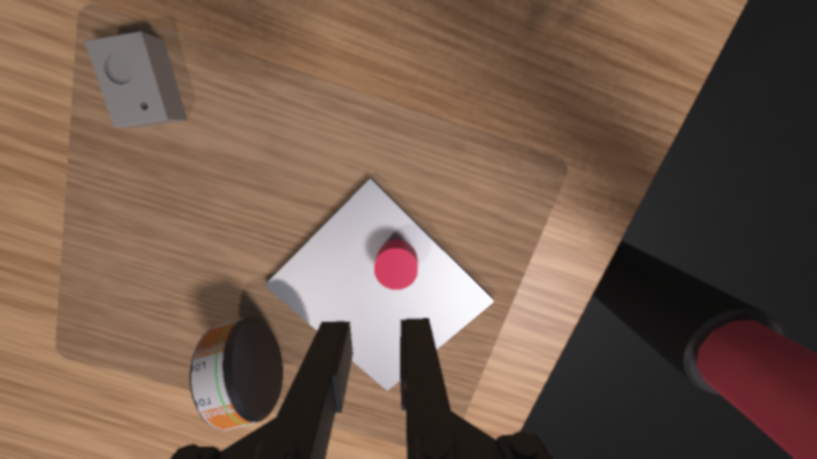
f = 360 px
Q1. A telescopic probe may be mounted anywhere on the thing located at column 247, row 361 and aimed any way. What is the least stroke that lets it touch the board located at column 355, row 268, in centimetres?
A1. Around 2.6 cm.

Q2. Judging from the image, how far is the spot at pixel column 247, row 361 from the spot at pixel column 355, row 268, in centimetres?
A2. Around 11.3 cm.

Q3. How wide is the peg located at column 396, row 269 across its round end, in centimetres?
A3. Around 3.6 cm.

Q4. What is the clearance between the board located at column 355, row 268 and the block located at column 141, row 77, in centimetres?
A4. Around 13.8 cm.

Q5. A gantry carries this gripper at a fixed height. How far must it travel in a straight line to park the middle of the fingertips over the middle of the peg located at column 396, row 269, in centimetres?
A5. Around 4.8 cm.

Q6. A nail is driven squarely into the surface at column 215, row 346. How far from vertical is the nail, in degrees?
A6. Around 62°.

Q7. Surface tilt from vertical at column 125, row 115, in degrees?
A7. Around 90°.

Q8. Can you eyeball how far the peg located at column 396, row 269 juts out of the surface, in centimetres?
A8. Around 2.4 cm.

